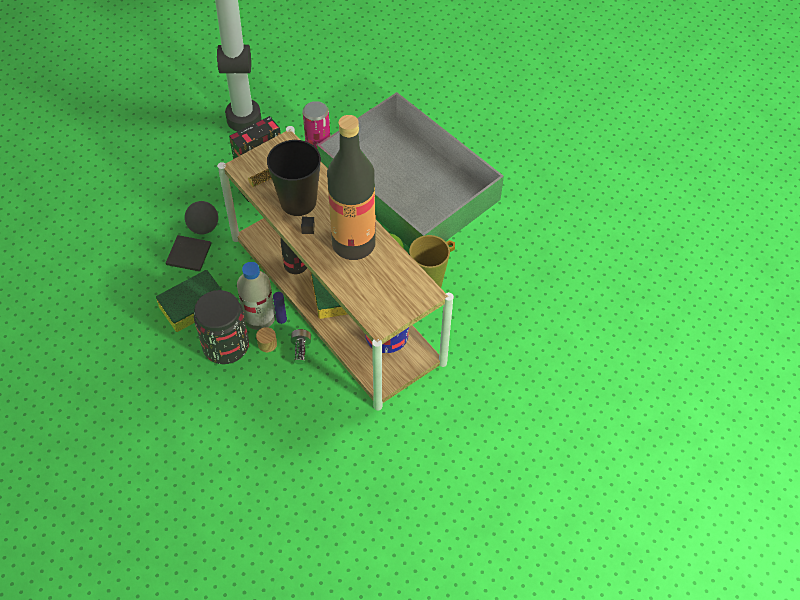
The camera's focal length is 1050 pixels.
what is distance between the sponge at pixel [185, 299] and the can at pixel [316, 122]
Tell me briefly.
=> Estimated: 45 centimetres.
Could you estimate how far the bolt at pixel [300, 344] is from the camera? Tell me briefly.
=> 194 centimetres, roughly.
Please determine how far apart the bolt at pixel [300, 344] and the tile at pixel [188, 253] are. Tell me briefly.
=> About 32 centimetres.
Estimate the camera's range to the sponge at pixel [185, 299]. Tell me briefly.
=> Close to 198 centimetres.
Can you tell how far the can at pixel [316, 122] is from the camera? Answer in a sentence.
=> It's 212 centimetres away.
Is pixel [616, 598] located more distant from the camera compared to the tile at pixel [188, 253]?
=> no
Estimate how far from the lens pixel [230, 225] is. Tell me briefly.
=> Roughly 206 centimetres.
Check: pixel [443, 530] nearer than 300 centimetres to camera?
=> yes
